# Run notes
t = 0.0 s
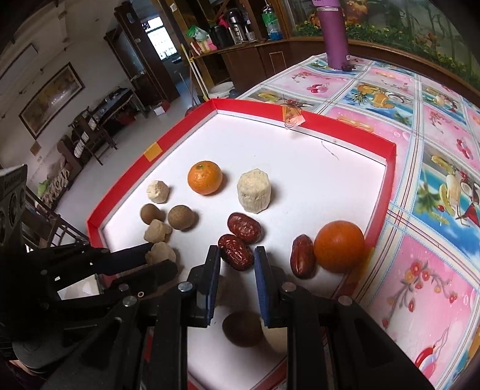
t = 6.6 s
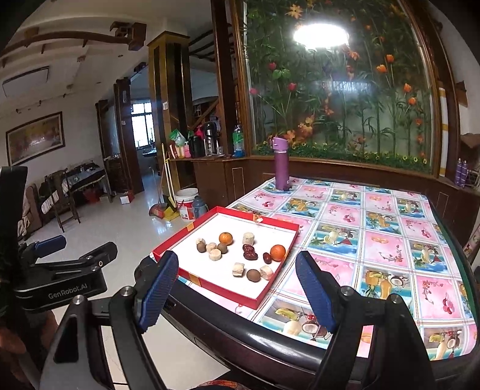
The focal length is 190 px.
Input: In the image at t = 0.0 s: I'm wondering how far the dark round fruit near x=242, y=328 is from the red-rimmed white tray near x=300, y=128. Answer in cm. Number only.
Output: 20.2
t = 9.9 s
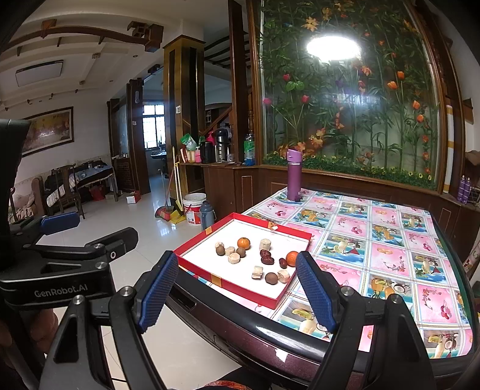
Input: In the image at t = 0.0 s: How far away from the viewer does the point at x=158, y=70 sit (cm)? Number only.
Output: 264.4
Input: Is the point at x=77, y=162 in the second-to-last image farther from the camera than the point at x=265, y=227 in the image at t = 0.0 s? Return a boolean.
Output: True
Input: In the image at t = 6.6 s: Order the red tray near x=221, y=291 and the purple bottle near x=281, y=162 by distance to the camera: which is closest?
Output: red tray
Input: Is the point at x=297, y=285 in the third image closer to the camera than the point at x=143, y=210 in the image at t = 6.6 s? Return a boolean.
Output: True
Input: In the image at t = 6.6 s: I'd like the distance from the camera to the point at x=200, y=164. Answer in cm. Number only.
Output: 189.7
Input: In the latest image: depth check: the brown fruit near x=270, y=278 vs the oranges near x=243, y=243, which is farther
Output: oranges
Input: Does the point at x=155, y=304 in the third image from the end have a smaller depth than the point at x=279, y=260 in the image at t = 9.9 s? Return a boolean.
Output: True
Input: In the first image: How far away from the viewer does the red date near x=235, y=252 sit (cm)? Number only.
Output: 11.9
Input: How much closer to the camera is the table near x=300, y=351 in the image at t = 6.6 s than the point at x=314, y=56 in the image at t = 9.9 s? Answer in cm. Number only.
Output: 105.8
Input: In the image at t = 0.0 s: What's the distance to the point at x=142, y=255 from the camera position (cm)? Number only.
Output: 13.4
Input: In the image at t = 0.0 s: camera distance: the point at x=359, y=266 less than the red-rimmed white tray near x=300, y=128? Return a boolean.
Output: True
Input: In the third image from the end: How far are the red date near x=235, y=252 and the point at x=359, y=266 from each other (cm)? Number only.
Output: 8.0
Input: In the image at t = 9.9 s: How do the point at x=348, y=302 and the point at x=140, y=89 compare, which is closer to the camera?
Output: point at x=348, y=302
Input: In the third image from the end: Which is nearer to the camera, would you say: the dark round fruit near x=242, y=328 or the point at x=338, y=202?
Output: dark round fruit near x=242, y=328
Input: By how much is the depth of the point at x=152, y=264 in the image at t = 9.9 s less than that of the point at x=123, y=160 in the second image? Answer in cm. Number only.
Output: 178.6
